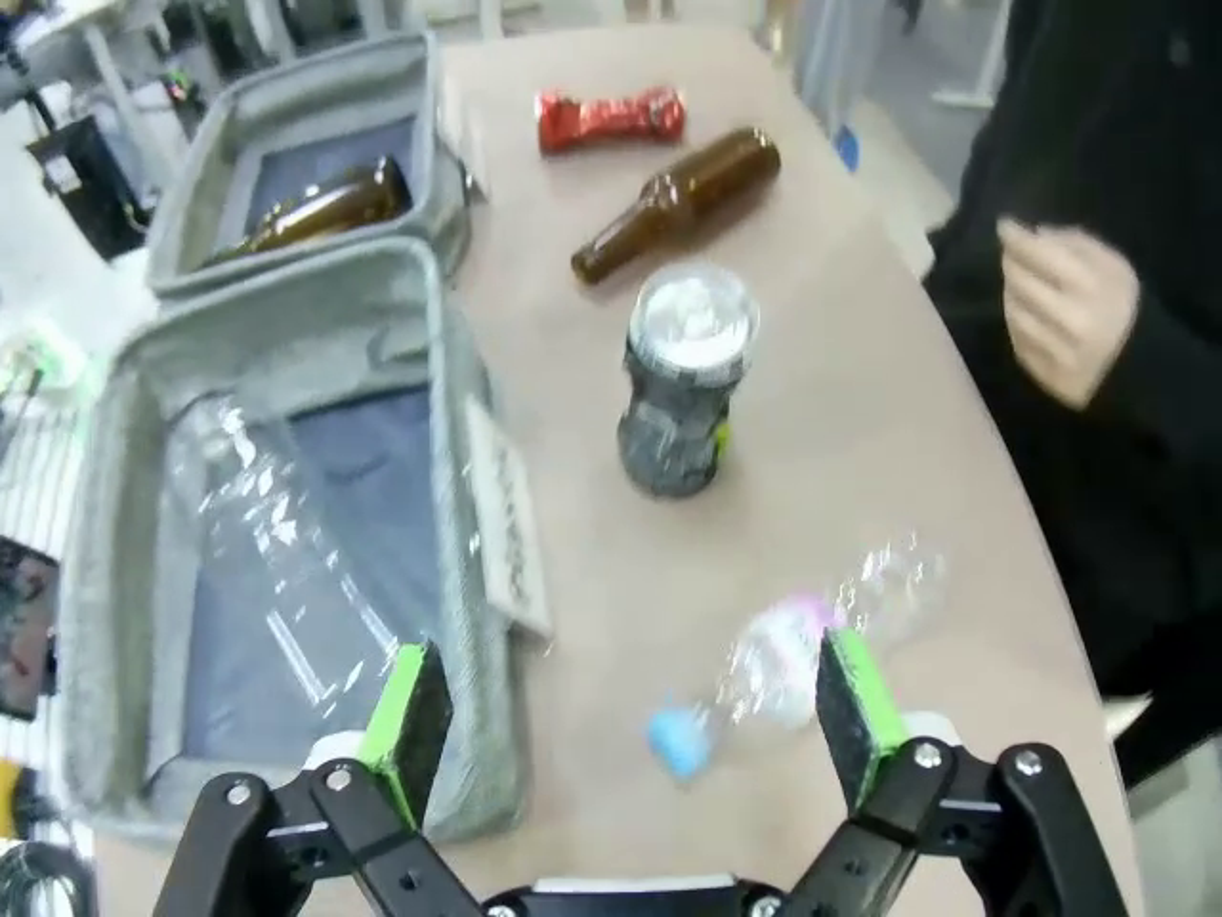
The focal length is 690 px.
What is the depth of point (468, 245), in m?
0.500
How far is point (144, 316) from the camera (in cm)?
67.2
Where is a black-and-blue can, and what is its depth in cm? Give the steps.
Position in the image: (686, 383)
Endpoints: (625, 363), (731, 394)
Apparent span = √((731 − 625)² + (394 − 363)²) = 110 px
Real span ≈ 4.9 cm
Distance from the camera = focal length × real span ÷ apparent span = 690 × 4.9 ÷ 110 = 30.7 cm
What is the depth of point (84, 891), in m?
0.356
